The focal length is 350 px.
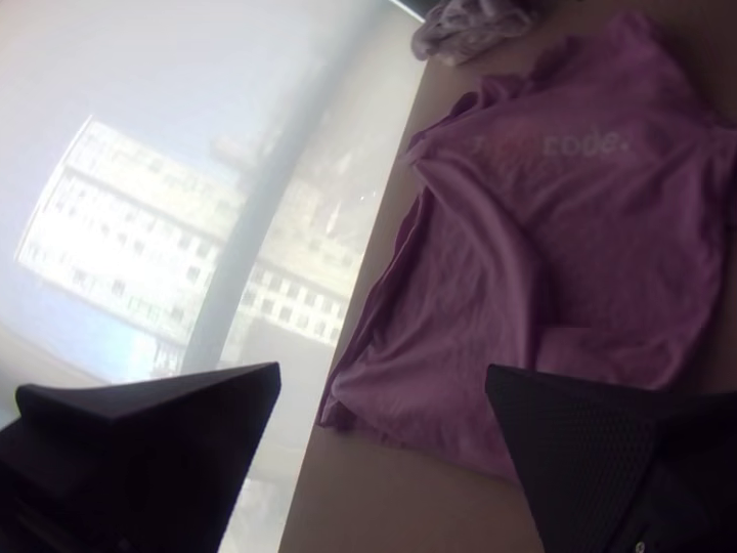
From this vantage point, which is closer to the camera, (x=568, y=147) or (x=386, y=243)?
(x=568, y=147)

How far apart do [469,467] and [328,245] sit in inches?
20.93

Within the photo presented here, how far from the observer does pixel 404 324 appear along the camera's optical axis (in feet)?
1.265

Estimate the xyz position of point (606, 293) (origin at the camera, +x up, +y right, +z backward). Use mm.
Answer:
(-11, 158, -197)

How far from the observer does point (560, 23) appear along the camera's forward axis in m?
0.343

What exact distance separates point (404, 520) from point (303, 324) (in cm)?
44.0

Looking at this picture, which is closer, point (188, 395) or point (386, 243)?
point (188, 395)

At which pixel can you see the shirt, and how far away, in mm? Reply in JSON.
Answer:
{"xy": [622, 236], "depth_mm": 195}

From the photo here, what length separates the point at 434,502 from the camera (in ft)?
0.793

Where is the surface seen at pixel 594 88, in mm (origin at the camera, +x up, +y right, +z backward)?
(189, 222, -261)

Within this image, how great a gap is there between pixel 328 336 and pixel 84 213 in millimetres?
525

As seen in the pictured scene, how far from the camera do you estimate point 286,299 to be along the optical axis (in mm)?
647

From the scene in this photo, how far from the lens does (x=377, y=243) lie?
0.522m

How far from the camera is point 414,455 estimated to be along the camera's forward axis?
0.287m

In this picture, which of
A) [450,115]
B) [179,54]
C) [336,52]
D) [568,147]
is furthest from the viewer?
[336,52]

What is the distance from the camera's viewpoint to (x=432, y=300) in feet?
1.180

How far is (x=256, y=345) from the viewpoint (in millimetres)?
610

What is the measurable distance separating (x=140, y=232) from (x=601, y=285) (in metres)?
0.661
